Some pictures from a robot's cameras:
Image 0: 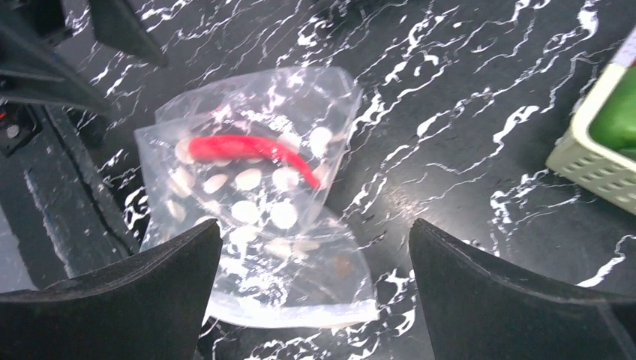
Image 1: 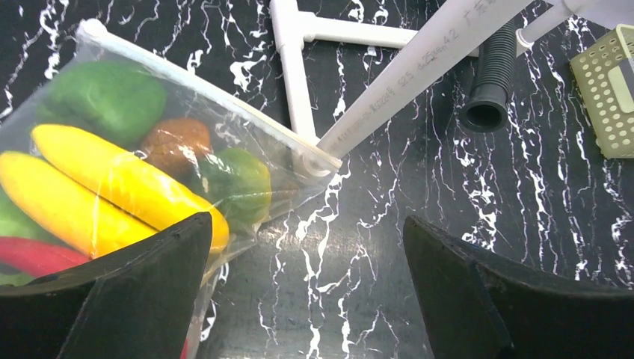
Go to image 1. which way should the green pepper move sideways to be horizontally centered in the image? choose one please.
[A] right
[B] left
A
